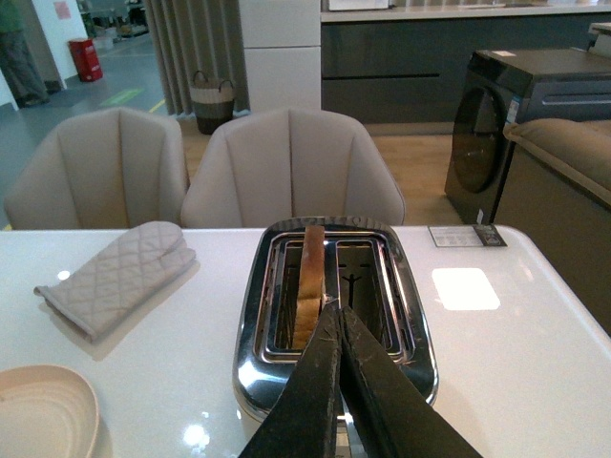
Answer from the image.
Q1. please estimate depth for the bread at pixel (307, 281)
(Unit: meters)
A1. Roughly 0.316m

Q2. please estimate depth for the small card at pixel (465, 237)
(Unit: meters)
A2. Roughly 0.734m

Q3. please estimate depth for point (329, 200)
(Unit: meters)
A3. Roughly 0.917m

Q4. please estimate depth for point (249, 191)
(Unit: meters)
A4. Roughly 0.902m

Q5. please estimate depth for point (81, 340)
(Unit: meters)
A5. Roughly 0.543m

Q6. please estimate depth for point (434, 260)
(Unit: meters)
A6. Roughly 0.679m

